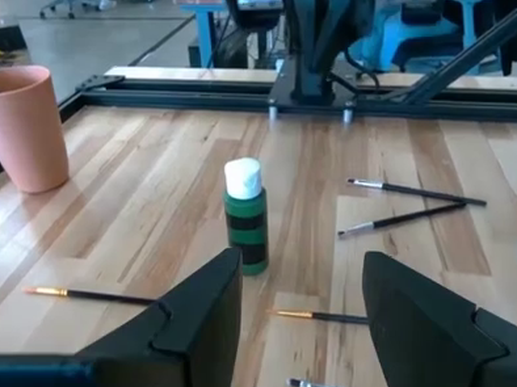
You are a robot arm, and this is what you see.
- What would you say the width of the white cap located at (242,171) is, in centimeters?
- 2.5 centimeters
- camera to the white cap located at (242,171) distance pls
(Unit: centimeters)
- 31.2 centimeters
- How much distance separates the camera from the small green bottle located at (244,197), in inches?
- 12.5 inches
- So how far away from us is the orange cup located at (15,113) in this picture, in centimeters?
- 41.3 centimeters
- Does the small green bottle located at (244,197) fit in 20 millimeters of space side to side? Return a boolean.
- false
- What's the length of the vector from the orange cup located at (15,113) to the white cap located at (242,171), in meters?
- 0.258 meters
